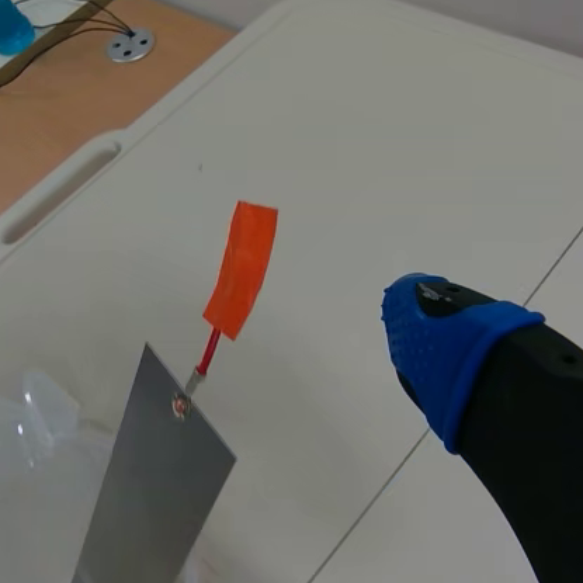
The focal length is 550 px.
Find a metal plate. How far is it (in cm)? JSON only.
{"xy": [125, 49], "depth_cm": 82.1}
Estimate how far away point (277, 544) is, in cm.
24.2
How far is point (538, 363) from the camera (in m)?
0.075
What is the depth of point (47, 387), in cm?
30.6
